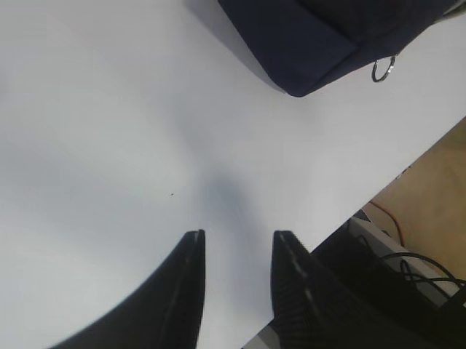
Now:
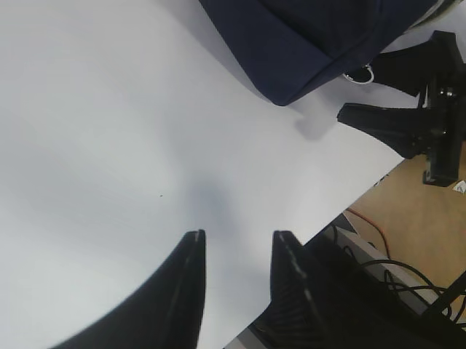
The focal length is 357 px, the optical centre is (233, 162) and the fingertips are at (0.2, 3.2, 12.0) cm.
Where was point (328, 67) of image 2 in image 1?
[352, 55]
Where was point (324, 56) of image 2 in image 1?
[348, 43]
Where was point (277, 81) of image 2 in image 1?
[295, 73]
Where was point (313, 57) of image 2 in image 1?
[337, 47]
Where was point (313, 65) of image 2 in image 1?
[335, 54]
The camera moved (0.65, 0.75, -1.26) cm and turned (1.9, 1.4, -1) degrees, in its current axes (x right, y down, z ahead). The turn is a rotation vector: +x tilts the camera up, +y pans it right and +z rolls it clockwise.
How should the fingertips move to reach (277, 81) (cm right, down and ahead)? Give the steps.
Match in image 1: (295, 73)
Lens distortion: small, but the parallax is too slight for a reliable depth
Estimated depth ≈ 33.0 cm
Right of the camera = (x − centre x) × depth ÷ focal length = (277 − 233) × 33.0 ÷ 357 = 4.1 cm
Down from the camera = (y − centre y) × depth ÷ focal length = (81 − 162) × 33.0 ÷ 357 = -7.5 cm
From the fingertips = (right, down, depth) − fingertips = (4.1, -7.5, 33.0) − (0.2, 3.2, 12.0) = (3.9, -10.7, 21.0) cm
Between the fingers? no
